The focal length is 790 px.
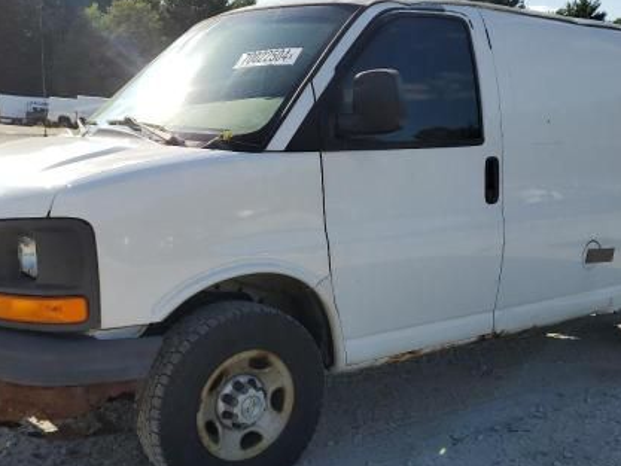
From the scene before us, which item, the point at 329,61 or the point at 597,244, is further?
the point at 597,244

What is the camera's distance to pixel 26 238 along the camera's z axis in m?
3.05

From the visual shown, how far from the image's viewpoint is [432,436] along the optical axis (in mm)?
4119

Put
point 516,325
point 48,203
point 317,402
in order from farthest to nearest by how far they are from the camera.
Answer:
point 516,325, point 317,402, point 48,203

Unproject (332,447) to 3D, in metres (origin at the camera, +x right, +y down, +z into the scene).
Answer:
(0.11, 1.09, 3.98)

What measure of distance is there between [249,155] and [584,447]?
2.30m

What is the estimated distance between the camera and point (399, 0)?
3.98 meters

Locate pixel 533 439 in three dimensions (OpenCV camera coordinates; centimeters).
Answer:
(118, 109, 410)

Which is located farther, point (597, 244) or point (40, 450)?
point (597, 244)

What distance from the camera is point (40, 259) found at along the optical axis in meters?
2.97

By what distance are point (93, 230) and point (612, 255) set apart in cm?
333

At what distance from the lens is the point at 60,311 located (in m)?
2.98

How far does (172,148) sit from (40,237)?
736 millimetres

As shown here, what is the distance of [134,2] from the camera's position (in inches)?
3064

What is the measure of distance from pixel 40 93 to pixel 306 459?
73.7 metres

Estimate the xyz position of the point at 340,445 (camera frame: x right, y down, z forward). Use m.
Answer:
(0.15, 1.09, 4.00)

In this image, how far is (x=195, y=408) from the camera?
318 cm

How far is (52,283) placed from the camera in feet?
9.74

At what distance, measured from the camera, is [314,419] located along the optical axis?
3574 millimetres

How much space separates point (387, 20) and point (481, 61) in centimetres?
61

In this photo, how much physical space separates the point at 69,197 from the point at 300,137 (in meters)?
1.03

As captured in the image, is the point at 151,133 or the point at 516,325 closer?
the point at 151,133

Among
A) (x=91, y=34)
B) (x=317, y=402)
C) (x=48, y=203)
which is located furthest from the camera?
(x=91, y=34)
